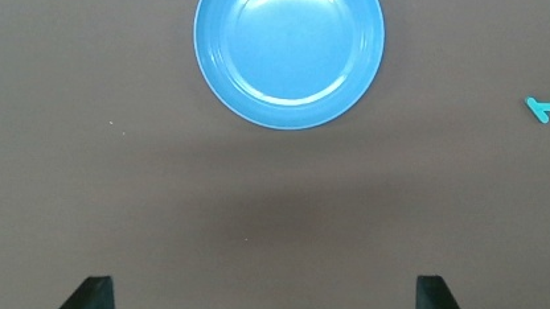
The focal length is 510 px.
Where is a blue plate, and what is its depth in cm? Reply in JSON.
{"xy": [290, 16], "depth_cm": 54.5}
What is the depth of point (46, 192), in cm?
58.2
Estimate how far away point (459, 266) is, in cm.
58.9
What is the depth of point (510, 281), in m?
0.591
